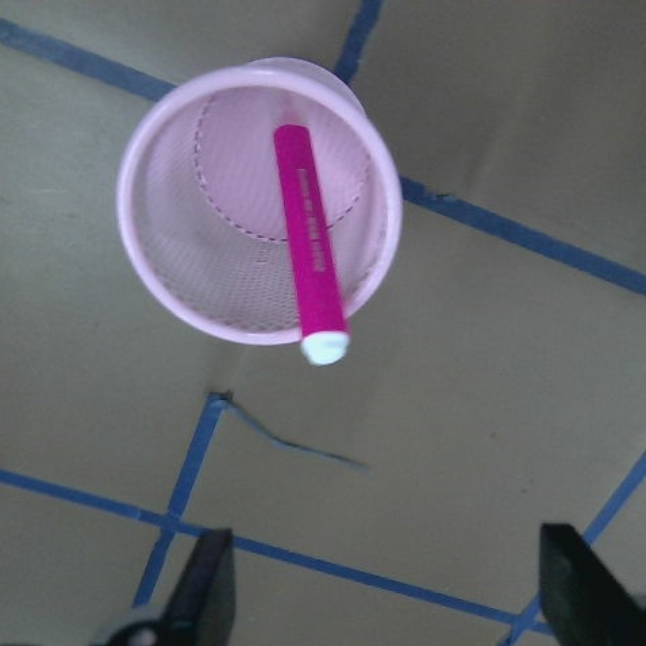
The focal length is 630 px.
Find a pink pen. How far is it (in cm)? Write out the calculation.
Pixel: (318, 296)
Edges: (289, 246), (328, 241)
Apparent span = √((328 − 289)² + (246 − 241)²) = 39 px
Physical span ≈ 1.3 cm
Depth = focal length × physical span ÷ apparent span = 630 × 1.3 ÷ 39 = 21.0 cm
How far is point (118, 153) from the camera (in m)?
0.284
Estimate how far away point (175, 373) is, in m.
0.337
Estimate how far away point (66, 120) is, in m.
0.278
